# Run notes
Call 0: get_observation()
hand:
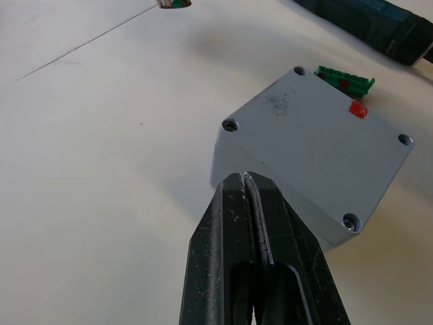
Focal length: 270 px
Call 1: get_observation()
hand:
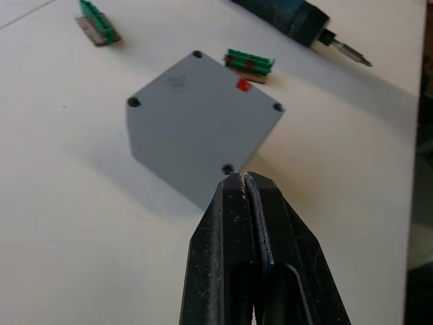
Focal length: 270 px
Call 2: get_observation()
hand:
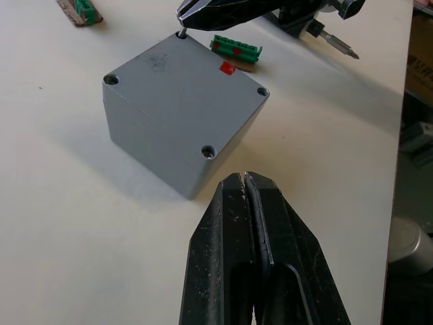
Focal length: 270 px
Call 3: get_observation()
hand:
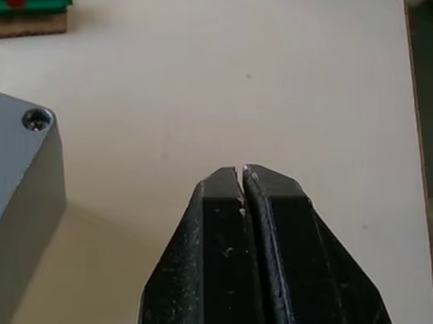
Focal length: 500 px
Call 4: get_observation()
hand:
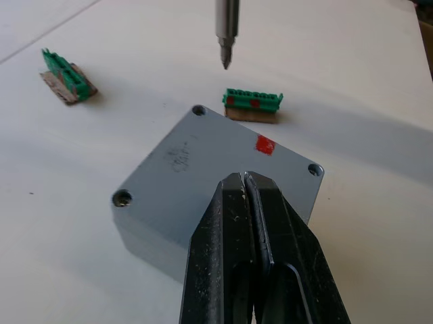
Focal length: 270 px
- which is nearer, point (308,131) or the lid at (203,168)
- The lid at (203,168)
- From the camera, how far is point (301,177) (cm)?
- 13.0 centimeters
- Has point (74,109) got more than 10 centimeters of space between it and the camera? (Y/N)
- Y
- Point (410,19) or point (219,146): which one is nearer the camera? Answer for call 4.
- Point (219,146)
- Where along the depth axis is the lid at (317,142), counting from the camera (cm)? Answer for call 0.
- 12.7 centimeters
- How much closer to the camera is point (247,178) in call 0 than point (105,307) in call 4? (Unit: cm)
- 3.5 centimeters
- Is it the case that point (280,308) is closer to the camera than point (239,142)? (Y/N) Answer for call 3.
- Y
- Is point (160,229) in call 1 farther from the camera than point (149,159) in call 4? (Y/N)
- Y
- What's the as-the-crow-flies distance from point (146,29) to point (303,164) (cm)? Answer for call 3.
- 9.6 centimeters
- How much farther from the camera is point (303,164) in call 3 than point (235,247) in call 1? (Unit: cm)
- 15.3 centimeters
